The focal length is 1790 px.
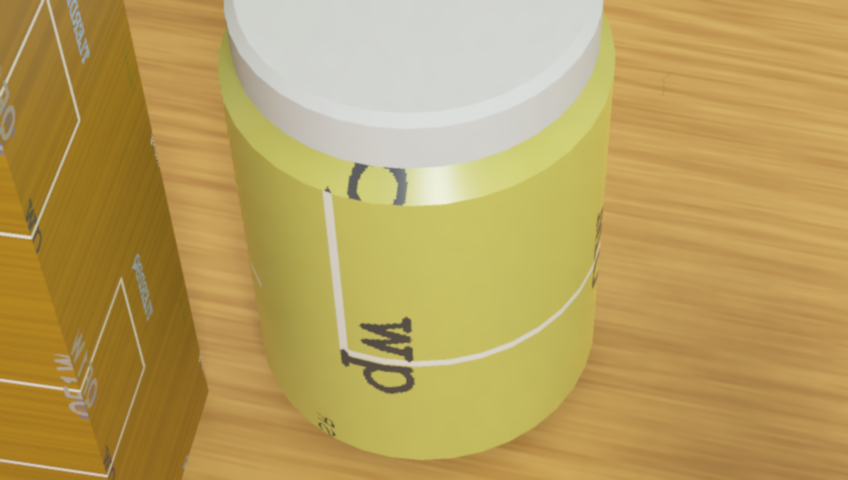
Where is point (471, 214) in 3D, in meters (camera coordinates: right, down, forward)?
(0.009, -0.005, 0.339)

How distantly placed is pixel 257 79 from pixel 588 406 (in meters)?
0.13

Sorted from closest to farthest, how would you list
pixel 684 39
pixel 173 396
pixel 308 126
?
pixel 308 126 < pixel 173 396 < pixel 684 39

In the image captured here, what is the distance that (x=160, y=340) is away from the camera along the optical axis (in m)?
0.38

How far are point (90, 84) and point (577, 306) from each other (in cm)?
12.7

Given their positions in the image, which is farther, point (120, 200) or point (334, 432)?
point (334, 432)

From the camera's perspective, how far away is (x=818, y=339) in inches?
16.93

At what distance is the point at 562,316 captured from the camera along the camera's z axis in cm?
38.5

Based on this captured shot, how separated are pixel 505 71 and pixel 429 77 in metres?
0.01

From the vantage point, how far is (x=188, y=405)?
1.337 feet

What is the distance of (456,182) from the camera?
0.33 metres

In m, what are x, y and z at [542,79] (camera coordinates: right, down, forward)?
(0.022, -0.029, 0.328)

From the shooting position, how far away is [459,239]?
1.128 ft

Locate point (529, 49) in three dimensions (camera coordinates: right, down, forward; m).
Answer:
(0.020, -0.035, 0.331)

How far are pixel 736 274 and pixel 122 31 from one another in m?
0.18

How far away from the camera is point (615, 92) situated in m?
0.48

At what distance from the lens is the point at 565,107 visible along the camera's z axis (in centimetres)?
33.8

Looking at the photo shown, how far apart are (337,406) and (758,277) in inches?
4.52

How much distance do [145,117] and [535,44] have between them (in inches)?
3.05

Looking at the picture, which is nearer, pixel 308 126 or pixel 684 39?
pixel 308 126

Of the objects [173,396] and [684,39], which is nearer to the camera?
[173,396]

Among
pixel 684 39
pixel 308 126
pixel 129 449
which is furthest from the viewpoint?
pixel 684 39

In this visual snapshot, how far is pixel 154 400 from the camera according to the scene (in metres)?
0.38
